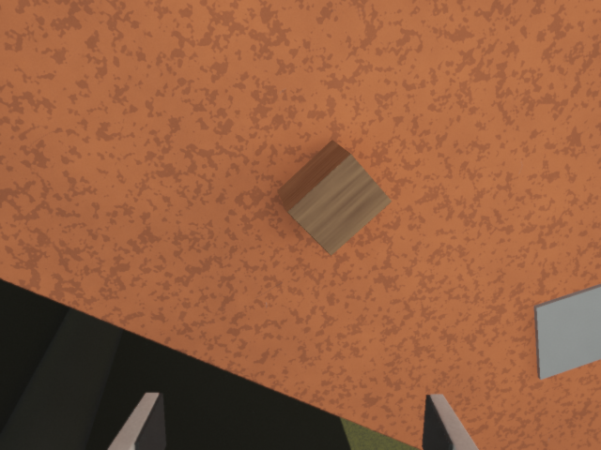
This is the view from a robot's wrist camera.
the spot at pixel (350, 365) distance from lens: 0.330 metres
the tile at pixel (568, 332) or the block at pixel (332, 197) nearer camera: the block
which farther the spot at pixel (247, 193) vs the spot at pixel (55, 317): the spot at pixel (55, 317)
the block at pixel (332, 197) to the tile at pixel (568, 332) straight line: 0.242 metres
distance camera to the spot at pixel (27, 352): 0.704 metres
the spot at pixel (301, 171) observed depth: 0.267 metres
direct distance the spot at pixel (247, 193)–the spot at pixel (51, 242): 0.115 metres
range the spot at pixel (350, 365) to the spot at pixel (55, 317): 0.670 metres
